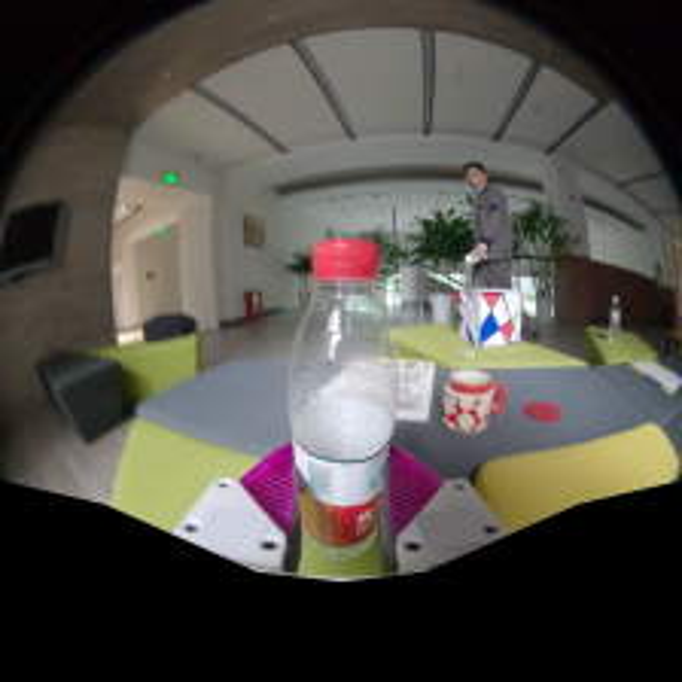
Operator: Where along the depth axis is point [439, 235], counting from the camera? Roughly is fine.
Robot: Close to 335 centimetres.
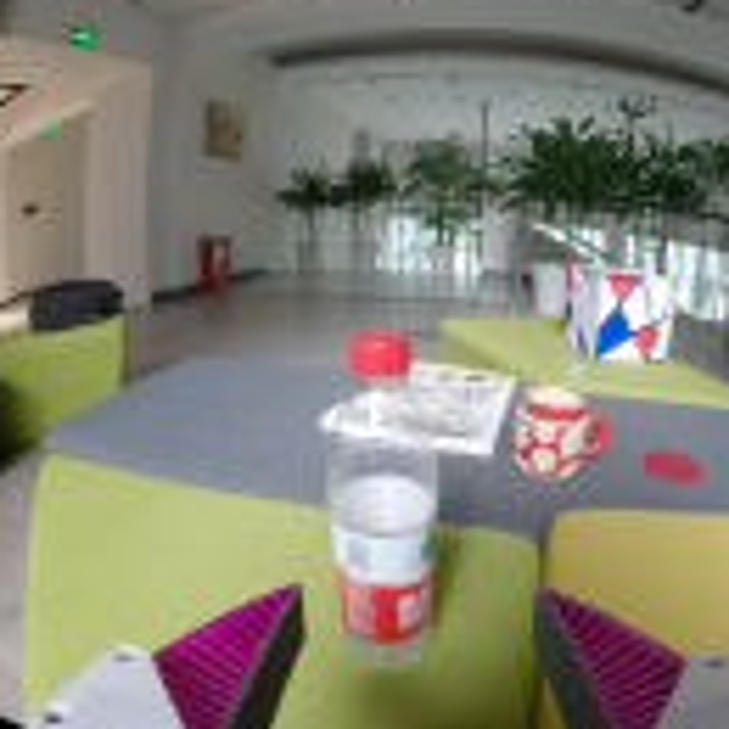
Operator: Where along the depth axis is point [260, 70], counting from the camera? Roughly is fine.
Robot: Close to 553 centimetres.
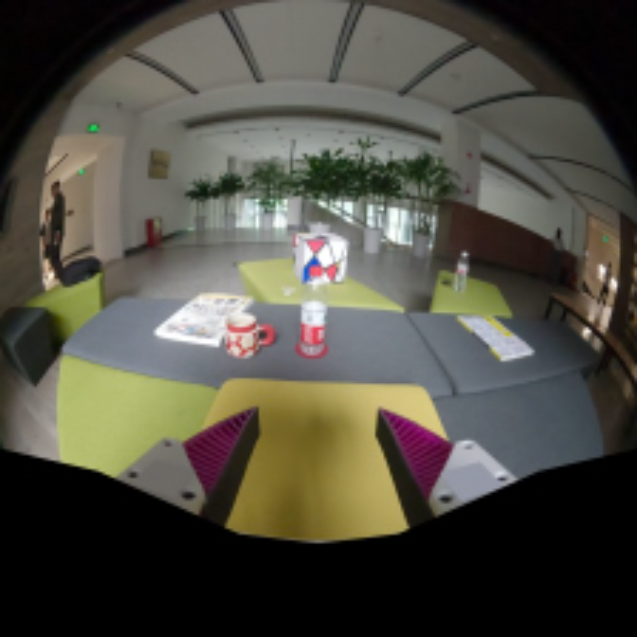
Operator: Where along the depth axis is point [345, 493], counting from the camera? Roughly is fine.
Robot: Close to 29 centimetres.
